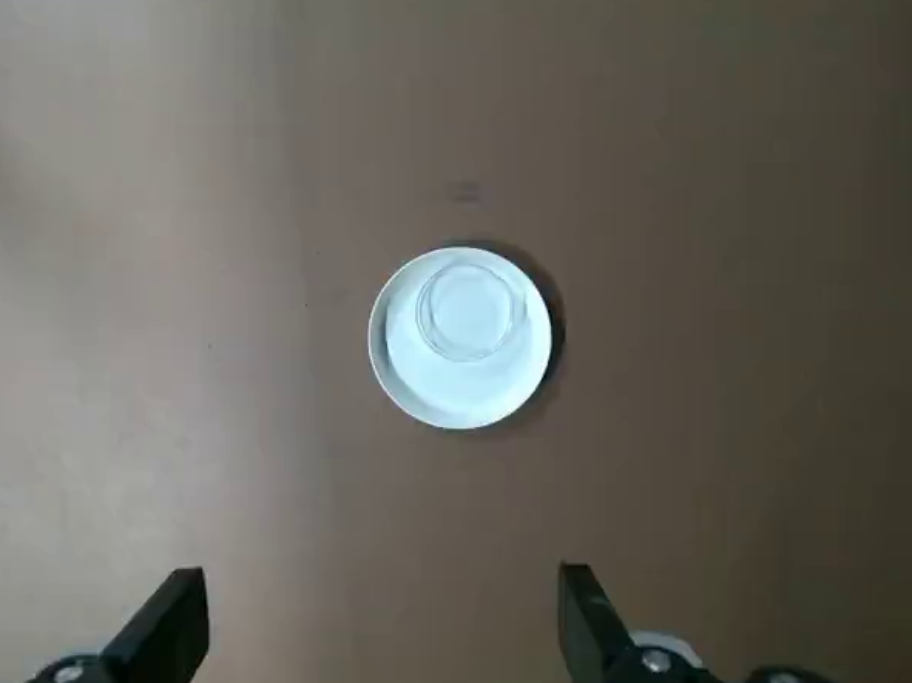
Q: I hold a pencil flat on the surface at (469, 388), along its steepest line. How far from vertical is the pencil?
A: 89°.
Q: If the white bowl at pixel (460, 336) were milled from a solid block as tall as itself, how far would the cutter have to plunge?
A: 1.4 cm.
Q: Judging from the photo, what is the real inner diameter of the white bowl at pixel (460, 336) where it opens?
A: 17.4 cm.
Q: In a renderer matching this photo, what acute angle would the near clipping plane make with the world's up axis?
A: 84°.
